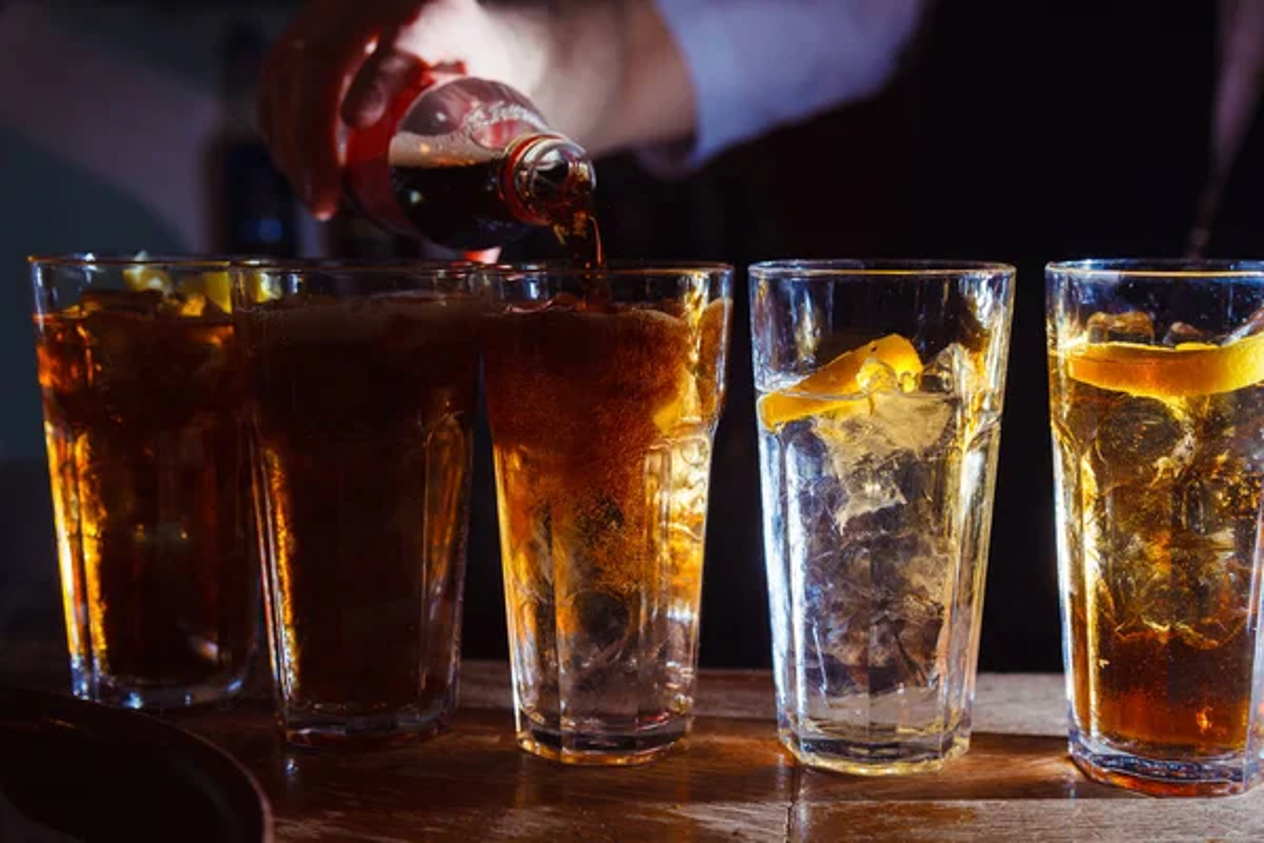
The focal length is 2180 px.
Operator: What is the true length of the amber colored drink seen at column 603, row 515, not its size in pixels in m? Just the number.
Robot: 0.142
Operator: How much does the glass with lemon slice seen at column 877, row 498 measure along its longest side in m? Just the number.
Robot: 0.149
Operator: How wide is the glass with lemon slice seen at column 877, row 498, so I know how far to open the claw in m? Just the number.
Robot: 0.067
